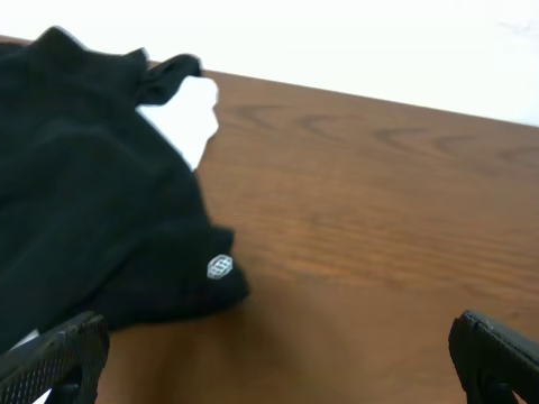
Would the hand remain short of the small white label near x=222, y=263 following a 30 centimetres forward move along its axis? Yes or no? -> No
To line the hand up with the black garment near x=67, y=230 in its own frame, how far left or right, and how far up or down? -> Left 0.153 metres / down 0.060 metres
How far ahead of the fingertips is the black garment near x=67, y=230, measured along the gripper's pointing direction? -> Around 0.153 metres
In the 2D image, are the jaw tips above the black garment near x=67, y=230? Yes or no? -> No
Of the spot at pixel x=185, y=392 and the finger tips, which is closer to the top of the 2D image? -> The finger tips
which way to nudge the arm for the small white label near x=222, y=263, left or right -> Left
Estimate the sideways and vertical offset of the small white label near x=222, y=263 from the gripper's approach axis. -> Left 0.048 metres / down 0.103 metres
